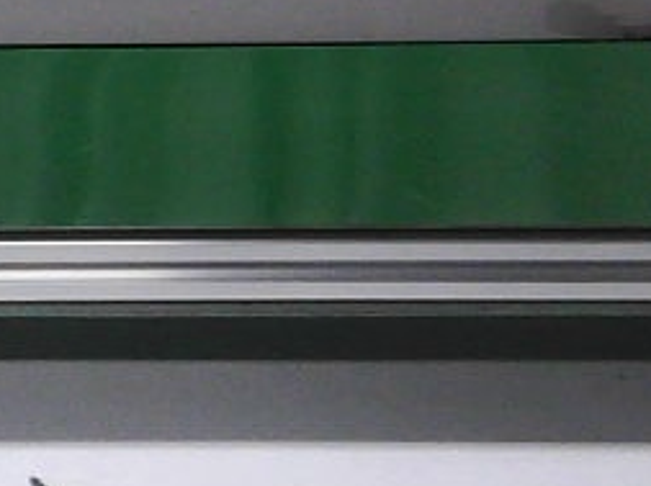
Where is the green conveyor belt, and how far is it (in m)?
(649, 132), 0.414 m
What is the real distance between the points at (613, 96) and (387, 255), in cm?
13.0
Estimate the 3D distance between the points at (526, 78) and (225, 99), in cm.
11.0
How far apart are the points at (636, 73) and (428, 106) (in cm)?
8.5
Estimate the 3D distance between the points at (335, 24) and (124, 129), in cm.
28.3
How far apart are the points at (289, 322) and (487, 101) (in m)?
0.103
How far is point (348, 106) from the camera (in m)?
0.438
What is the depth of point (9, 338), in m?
0.437
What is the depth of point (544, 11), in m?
0.676
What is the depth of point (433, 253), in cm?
36.2
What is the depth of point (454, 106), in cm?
43.4
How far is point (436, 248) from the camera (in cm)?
36.0
